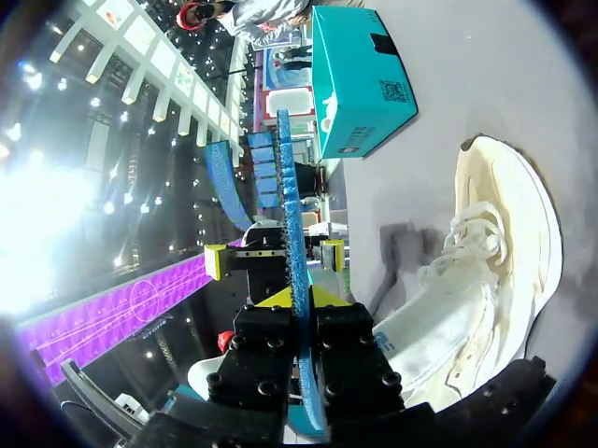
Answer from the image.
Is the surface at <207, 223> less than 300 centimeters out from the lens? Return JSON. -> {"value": false}
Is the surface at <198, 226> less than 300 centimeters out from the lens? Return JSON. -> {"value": false}
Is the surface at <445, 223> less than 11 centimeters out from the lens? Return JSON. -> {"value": false}
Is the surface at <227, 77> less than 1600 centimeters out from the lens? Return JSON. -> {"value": true}
